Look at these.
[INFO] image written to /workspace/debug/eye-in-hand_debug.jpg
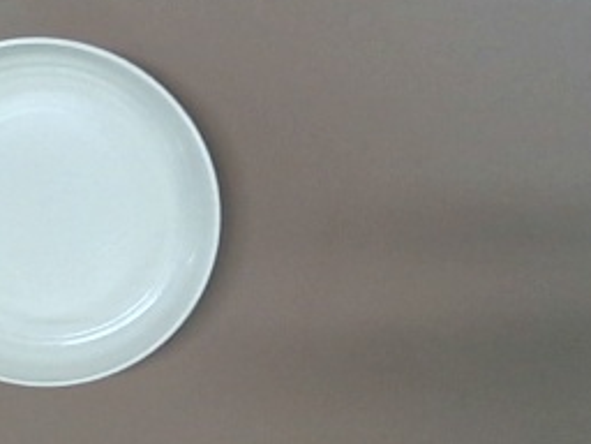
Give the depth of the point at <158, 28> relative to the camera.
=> 19.4 inches
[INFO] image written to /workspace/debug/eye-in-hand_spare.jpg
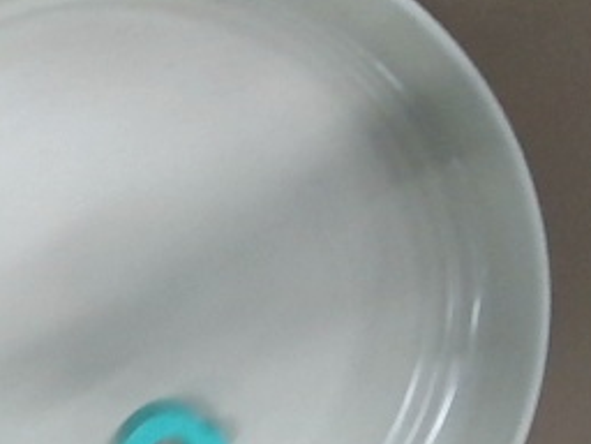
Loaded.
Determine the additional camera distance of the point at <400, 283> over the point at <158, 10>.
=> 1.4 inches
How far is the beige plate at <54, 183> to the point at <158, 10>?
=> 1.8 inches
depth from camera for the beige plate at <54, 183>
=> 7.9 inches
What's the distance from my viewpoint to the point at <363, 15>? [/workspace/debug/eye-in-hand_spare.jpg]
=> 7.8 inches
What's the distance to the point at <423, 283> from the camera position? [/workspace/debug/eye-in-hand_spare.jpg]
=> 9.0 inches
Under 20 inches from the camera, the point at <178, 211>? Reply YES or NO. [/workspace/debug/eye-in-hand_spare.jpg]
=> YES
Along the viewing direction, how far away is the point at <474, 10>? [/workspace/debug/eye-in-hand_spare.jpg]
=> 9.0 inches
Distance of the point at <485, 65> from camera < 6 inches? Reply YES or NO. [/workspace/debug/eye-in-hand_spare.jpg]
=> NO
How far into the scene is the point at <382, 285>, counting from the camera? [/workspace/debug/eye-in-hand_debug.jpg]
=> 21.4 inches
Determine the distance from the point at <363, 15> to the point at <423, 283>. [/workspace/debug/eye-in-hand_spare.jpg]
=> 2.7 inches
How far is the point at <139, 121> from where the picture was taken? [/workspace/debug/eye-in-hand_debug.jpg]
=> 19.4 inches
